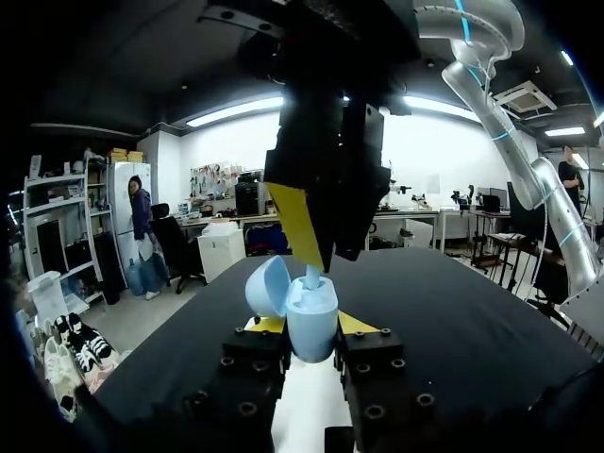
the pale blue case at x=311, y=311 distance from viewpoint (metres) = 0.08
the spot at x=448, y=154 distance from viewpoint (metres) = 2.65
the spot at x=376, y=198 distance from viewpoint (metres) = 0.09
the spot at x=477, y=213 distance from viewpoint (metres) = 1.91
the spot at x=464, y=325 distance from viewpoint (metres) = 0.22
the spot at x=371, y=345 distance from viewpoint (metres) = 0.07
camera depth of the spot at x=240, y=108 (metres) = 2.38
